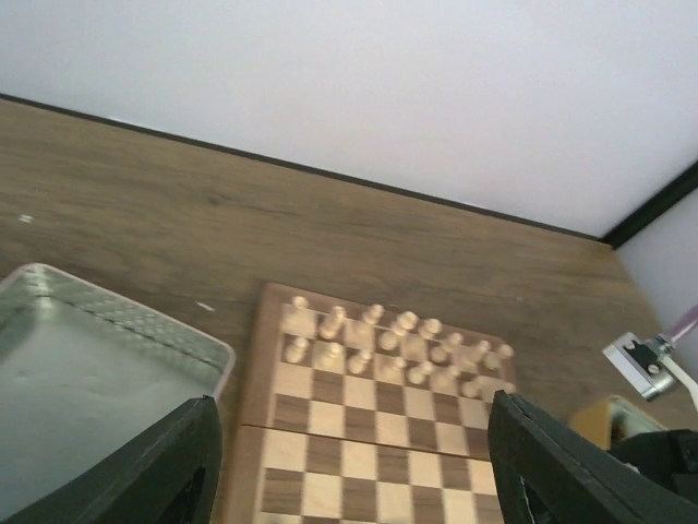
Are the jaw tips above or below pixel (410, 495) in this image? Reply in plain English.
The jaw tips appear above pixel (410, 495) in the image.
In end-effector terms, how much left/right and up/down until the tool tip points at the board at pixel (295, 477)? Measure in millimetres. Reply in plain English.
Lining the jaws up with the board at pixel (295, 477) requires a translation of 45 mm to the left and 210 mm down.
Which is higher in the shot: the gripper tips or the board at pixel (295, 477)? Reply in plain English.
The gripper tips are higher in the shot.
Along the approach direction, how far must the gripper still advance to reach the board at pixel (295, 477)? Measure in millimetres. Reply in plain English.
The approach depth from the fingertips to the board at pixel (295, 477) is about 153 mm.
